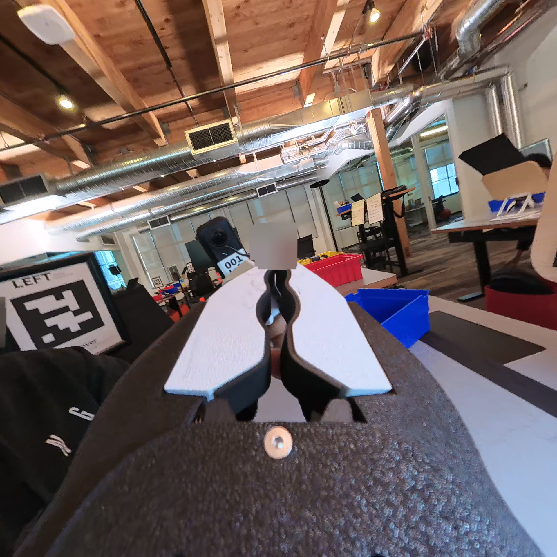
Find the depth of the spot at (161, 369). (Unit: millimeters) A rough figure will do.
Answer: 69 mm
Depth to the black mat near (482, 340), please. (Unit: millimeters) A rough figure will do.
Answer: 483 mm
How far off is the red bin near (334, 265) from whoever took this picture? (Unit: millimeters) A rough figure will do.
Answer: 999 mm
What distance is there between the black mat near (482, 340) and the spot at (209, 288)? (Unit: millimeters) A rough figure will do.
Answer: 4783 mm
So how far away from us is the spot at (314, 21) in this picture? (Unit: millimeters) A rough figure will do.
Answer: 2811 mm
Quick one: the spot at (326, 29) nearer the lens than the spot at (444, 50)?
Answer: yes
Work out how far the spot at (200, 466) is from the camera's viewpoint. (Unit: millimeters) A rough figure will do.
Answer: 46 mm
